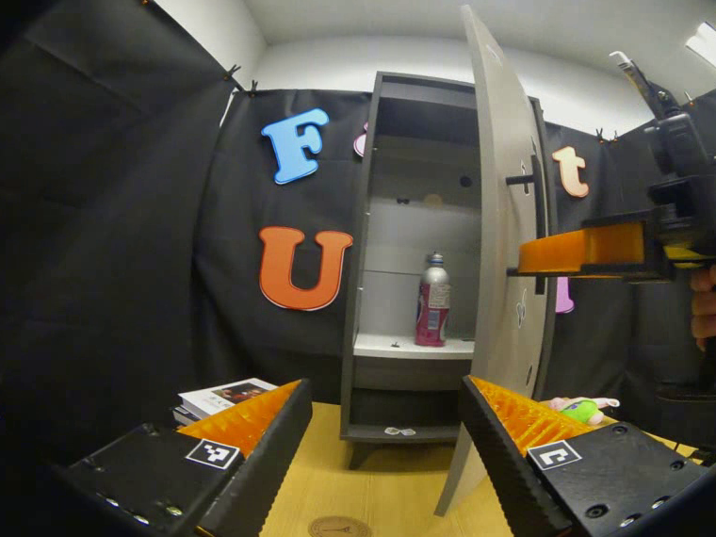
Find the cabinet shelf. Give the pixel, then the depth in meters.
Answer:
(408,347), 0.521 meters

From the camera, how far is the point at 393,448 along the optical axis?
1.954 ft

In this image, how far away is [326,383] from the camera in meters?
0.951

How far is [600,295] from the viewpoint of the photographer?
0.910 m

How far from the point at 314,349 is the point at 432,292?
56.4cm

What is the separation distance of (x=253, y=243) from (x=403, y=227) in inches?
20.64

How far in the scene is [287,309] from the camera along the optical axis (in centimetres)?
97.1

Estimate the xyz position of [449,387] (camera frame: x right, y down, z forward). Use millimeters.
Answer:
(228, 357, 704)

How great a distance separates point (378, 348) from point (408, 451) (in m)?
0.360

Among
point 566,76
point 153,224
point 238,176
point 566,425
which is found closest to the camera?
point 566,425

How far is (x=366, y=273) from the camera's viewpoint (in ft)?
2.600

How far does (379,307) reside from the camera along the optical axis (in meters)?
0.791

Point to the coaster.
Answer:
[340, 530]

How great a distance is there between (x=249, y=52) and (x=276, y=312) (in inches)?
76.72

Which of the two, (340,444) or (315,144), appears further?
(315,144)

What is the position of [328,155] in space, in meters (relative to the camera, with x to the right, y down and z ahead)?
(-0.119, -0.468, 1.041)

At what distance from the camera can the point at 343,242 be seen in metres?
0.969

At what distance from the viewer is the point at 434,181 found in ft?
2.600

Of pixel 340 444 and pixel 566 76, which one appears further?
pixel 566 76
